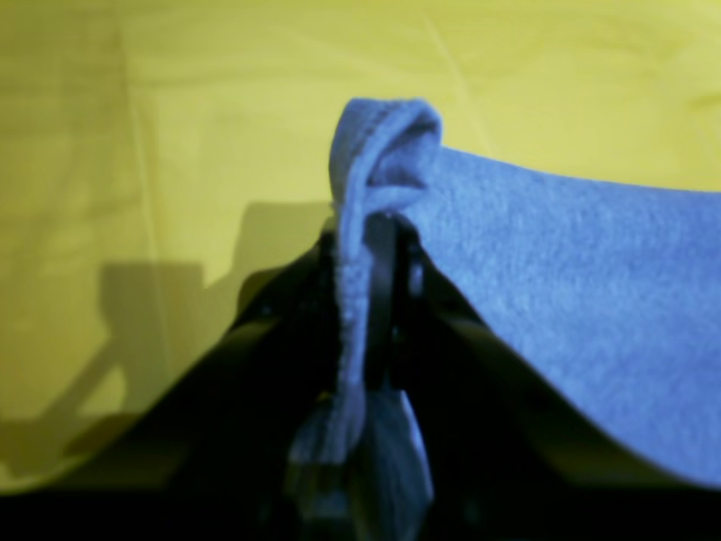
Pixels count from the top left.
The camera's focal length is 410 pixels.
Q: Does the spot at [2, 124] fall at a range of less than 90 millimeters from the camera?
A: no
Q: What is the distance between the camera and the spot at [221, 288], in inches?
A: 7.7 inches
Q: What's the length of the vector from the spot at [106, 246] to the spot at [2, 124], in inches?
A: 3.0 inches
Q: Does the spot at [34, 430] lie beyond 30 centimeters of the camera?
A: no
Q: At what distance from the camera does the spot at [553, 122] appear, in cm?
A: 31.6 centimeters
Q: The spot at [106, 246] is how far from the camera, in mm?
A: 187 millimeters
